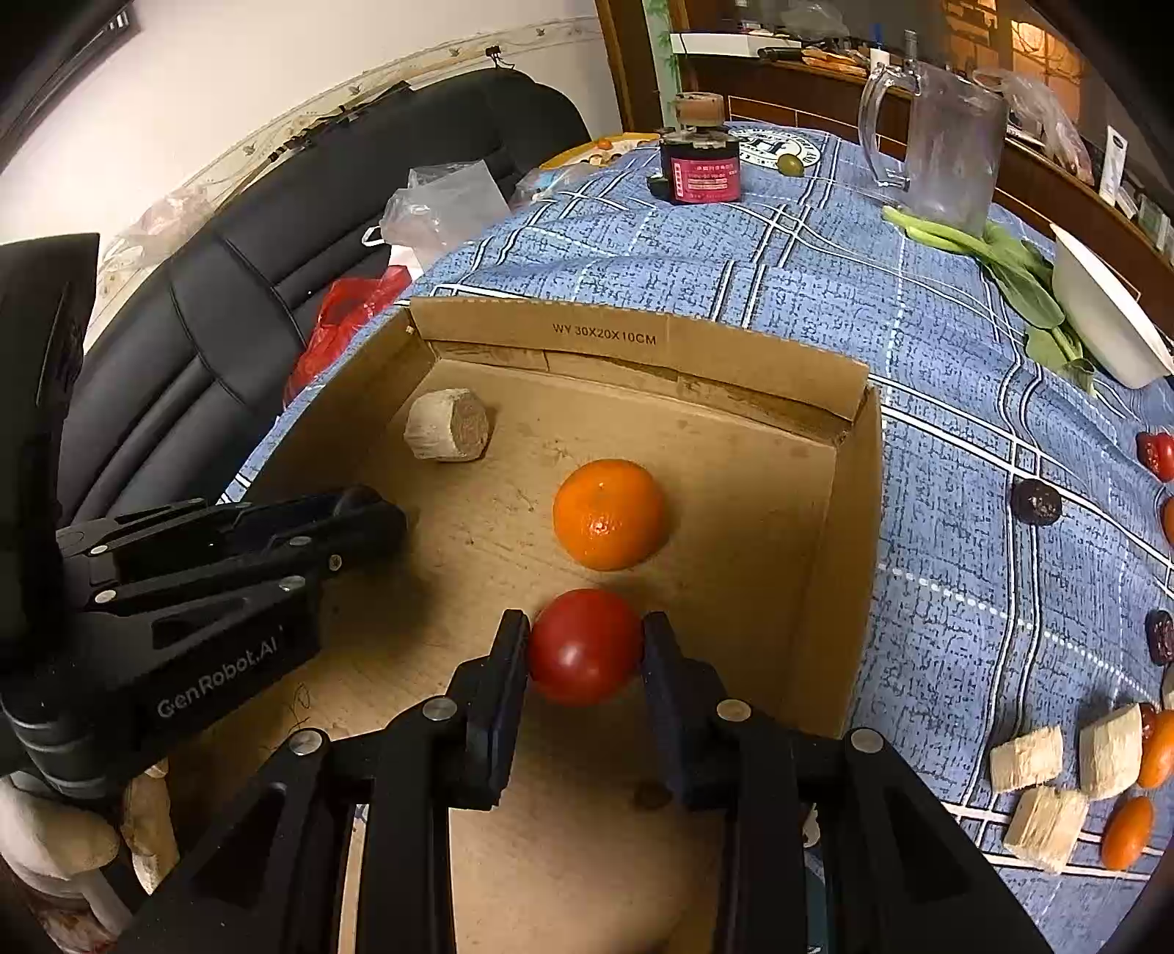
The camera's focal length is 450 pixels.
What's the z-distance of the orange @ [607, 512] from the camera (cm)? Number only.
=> 12.5
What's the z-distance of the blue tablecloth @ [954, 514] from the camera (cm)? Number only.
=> 12.7
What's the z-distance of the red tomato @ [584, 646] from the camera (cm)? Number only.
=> 10.2
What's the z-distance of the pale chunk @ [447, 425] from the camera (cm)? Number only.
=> 15.5
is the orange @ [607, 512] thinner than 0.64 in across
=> no
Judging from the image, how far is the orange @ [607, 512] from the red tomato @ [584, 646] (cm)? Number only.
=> 3.9
